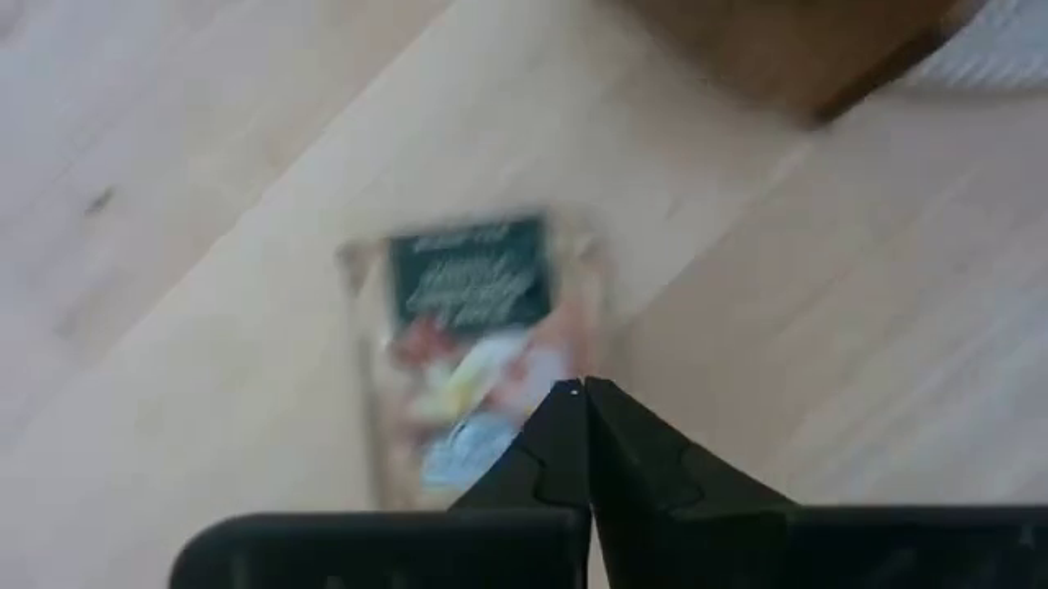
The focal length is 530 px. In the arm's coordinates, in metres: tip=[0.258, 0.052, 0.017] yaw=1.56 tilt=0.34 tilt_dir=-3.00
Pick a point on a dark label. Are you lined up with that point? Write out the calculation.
Dark label: pixel (470, 270)
Where the gripper would land: (574, 374)
Offset right in the picture ≈ -0.026 m
Offset up in the picture ≈ 0.027 m
Picture right, in the arm's axes = (cos(yaw), sin(yaw)) = (cos(1.56), sin(1.56)) = (0.011, 1.000)
Picture up, in the arm's axes = (-sin(yaw), cos(yaw)) = (-1.000, 0.011)
Move = offset right * picture right + offset up * picture up = -0.026 * (0.011, 1.000) + 0.027 * (-1.000, 0.011) = (-0.027, -0.026) m
New position = tip + move = (0.258, 0.052) + (-0.027, -0.026) = (0.231, 0.026) m
Length of the move = sqrt((-0.027)^2 + (-0.026)^2) = 0.037 m
Lined up (within 0.02 m)? 0.037 >= 0.02, so no
